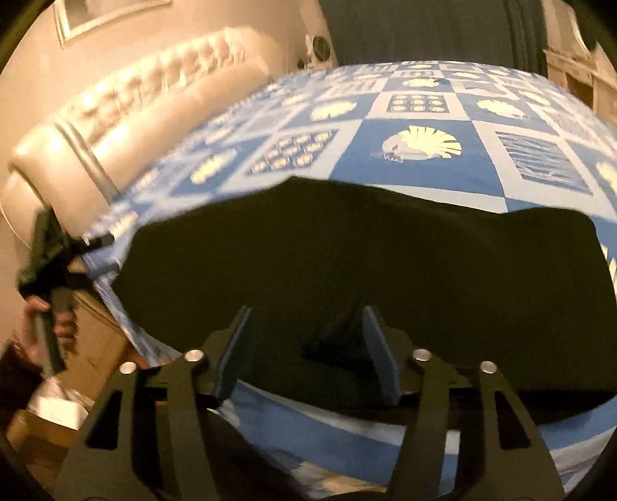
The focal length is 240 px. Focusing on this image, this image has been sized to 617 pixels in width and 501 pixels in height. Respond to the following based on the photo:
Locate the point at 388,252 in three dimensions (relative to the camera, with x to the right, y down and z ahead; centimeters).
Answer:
(6.6, 0.3, 19.2)

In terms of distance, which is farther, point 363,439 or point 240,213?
point 240,213

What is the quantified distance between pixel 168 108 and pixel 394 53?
245.8cm

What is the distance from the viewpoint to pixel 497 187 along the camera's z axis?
20.7cm

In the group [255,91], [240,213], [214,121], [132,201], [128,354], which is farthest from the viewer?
[255,91]

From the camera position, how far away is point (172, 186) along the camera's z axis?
538 millimetres

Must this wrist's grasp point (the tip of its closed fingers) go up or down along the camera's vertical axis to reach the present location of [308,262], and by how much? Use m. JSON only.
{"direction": "up", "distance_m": 0.025}

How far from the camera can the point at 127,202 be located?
626 mm

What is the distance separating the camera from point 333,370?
0.471 feet

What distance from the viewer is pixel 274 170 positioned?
380 millimetres

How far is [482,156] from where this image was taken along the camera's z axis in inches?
9.78

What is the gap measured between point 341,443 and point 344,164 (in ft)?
1.059

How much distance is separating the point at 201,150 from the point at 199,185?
1.037 feet

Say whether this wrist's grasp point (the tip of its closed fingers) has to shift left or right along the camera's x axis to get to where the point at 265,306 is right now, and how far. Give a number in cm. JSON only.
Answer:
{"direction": "left", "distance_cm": 3.8}

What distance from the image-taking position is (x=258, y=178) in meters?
0.380

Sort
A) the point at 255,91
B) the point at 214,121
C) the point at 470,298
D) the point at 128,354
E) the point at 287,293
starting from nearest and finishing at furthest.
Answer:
the point at 470,298
the point at 287,293
the point at 128,354
the point at 214,121
the point at 255,91

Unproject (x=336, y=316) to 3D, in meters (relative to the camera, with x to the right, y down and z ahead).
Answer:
(0.020, 0.050, 0.168)

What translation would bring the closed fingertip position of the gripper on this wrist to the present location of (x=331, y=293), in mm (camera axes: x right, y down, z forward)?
(16, -1, 55)

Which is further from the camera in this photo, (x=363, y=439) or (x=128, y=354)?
(x=128, y=354)

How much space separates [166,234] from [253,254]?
183 mm

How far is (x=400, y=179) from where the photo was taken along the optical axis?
0.262m

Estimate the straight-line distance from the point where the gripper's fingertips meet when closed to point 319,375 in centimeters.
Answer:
5.1

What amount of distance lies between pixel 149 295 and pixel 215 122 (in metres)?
0.991

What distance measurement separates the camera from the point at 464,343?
124mm

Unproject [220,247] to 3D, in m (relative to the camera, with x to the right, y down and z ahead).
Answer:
(-0.104, -0.002, 0.262)

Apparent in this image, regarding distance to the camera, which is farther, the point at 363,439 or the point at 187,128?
the point at 187,128

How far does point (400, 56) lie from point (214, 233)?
2.884 metres
